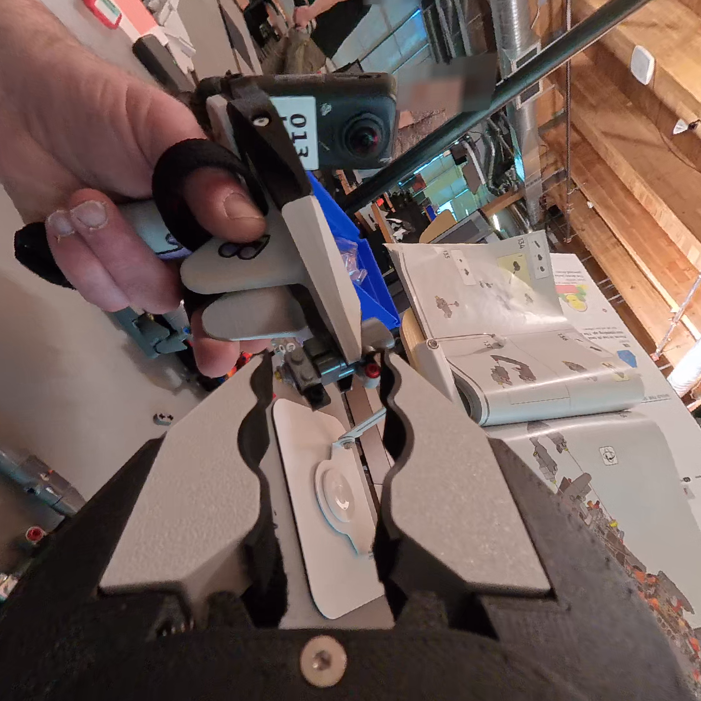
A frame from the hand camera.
From where this photo was taken, how far away is the open instruction booklet located at (530,346)?
[a] 90.5 cm
[b] 131.9 cm
[c] 42.6 cm
[d] 62.0 cm
[c] 42.6 cm
Please report the distance between the lens and the surface at (565,437).
[a] 35.5 cm
[b] 7.5 cm
[c] 77.3 cm
[d] 16.3 cm
[a] 35.5 cm
Give the depth of the surface at (322,6) relative to the camera.
[a] 305.0 cm
[b] 623.4 cm
[c] 436.0 cm
[d] 213.4 cm
[a] 305.0 cm
